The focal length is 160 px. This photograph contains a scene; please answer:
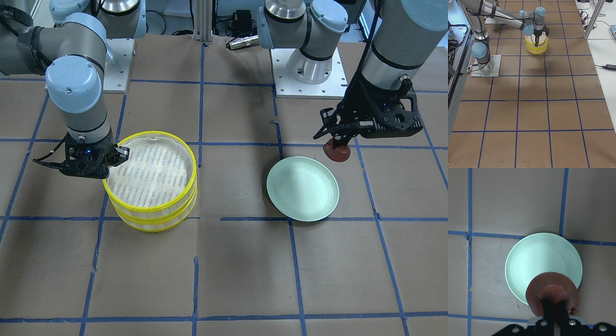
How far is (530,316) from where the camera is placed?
1.534 feet

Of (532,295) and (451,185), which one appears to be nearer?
(532,295)

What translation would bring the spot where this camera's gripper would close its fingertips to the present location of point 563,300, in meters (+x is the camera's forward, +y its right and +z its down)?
(-0.004, 0.009, -0.011)

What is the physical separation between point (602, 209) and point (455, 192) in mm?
383

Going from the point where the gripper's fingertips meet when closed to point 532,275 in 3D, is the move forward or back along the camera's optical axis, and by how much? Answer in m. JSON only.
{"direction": "forward", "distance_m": 0.285}

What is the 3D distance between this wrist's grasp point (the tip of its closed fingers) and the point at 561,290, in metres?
0.02

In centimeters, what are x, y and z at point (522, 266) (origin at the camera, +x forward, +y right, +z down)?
(44.1, -2.7, 3.8)

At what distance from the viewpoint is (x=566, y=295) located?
0.16m

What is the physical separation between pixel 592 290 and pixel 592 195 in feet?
0.84

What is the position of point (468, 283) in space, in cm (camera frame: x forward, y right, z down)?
(46.3, -17.6, 8.8)

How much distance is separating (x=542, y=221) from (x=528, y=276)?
0.15 metres

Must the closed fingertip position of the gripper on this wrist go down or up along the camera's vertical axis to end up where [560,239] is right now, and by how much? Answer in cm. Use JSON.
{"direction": "up", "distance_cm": 9.0}

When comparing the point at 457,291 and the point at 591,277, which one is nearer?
the point at 591,277

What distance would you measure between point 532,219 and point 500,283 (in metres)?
0.20

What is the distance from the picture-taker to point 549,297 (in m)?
0.16

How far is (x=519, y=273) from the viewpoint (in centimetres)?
44.4

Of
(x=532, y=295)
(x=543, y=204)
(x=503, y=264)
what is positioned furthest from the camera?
(x=503, y=264)

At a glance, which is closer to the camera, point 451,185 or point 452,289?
point 451,185

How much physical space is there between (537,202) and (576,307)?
31.6 cm

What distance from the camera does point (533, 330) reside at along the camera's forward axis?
0.377ft

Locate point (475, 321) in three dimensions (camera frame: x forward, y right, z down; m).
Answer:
(0.479, -0.165, 0.203)

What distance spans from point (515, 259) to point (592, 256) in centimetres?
20.6

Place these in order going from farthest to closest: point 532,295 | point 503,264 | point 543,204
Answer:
point 503,264 → point 543,204 → point 532,295

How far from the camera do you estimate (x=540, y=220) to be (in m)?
0.43

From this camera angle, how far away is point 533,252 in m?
0.43

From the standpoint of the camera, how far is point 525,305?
0.46 metres

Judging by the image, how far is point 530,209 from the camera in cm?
42.3
